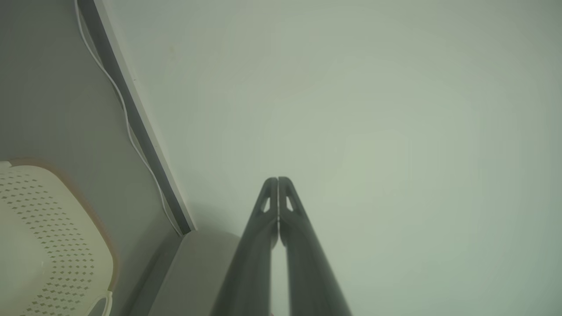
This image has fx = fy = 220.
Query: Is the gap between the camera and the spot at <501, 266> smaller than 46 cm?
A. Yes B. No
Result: B. No
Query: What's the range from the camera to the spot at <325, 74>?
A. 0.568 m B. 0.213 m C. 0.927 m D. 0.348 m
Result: A. 0.568 m
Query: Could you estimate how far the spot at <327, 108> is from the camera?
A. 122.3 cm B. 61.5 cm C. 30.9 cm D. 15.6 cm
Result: B. 61.5 cm
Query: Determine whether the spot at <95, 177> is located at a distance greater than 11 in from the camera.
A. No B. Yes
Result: B. Yes
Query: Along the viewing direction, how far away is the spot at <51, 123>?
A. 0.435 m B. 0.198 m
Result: A. 0.435 m
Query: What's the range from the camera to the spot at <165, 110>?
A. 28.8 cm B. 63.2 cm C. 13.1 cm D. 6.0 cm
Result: B. 63.2 cm
